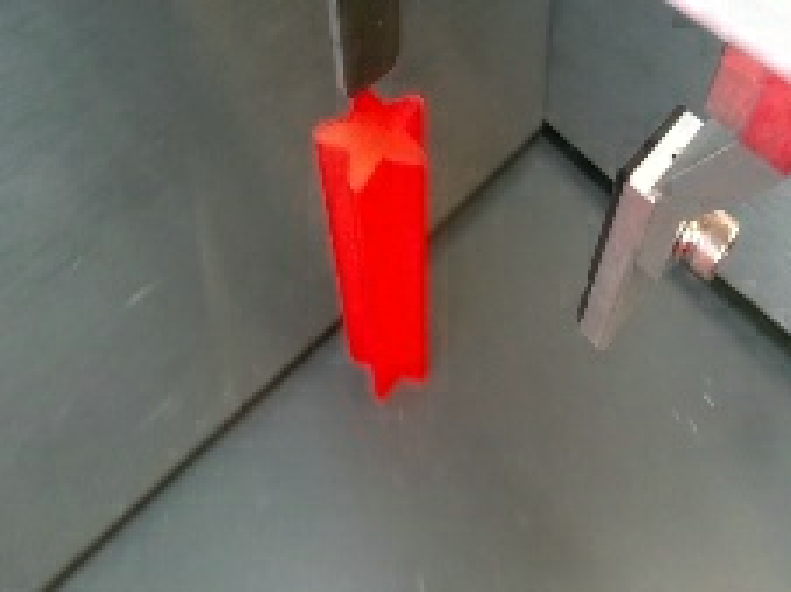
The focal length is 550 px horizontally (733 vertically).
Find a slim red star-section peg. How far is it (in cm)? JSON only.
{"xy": [372, 159], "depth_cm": 16.2}
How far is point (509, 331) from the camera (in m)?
0.256
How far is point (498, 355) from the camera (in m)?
0.250
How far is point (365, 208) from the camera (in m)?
0.166
